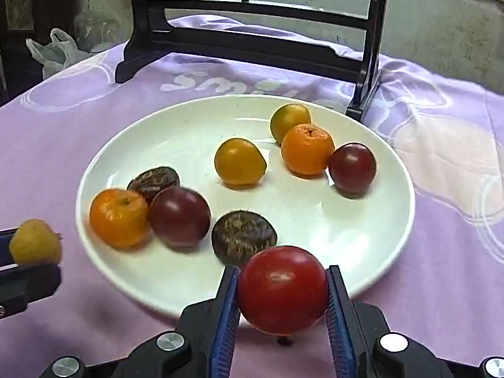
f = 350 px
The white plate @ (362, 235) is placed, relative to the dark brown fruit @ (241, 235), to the right in this shot.
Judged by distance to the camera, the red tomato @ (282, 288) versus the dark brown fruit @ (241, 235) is closer.
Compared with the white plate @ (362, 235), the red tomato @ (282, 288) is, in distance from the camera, closer.
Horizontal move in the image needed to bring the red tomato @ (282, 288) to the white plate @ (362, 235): right.
